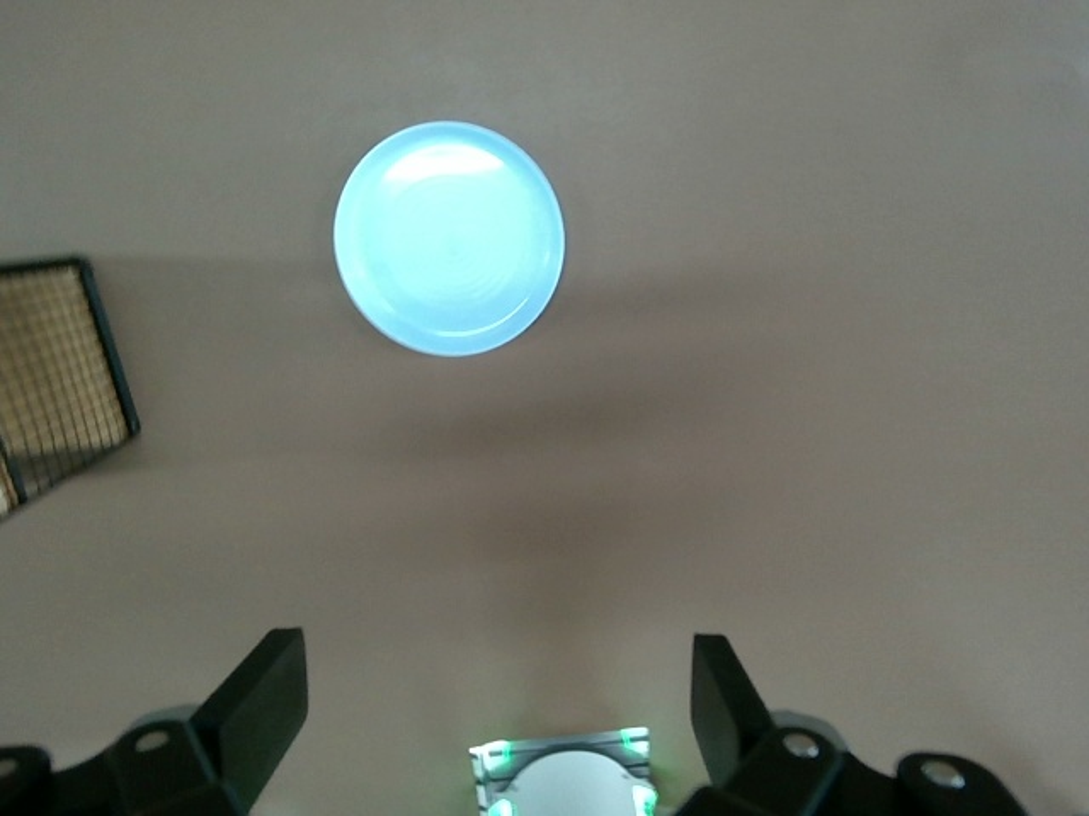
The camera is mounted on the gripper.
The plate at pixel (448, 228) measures 0.187 metres across.
